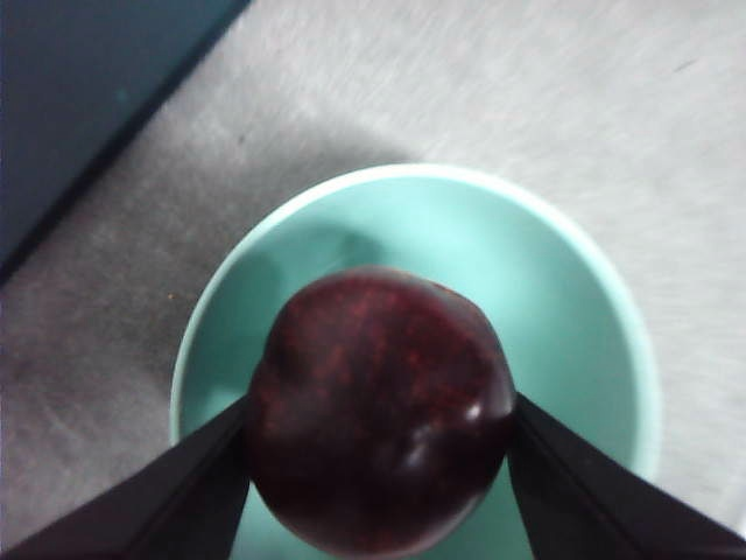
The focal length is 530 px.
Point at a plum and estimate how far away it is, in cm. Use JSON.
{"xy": [379, 426], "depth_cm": 9.2}
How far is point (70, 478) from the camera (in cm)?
16.8
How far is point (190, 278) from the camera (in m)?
0.18
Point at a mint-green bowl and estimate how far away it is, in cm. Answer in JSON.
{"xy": [455, 226], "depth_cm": 15.8}
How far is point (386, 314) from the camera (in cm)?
10.2
